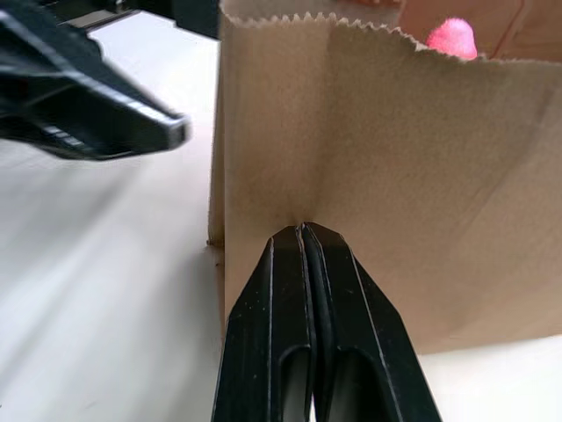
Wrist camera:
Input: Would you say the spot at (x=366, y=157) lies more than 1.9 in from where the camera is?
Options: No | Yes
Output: Yes
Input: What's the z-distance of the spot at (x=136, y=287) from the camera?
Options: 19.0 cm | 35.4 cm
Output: 19.0 cm
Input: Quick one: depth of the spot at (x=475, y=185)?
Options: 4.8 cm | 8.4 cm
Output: 8.4 cm
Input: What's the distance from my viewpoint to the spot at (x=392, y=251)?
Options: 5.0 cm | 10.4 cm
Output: 10.4 cm
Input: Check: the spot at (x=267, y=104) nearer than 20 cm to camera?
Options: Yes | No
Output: Yes
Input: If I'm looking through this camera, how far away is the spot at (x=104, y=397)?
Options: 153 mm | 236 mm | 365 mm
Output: 153 mm
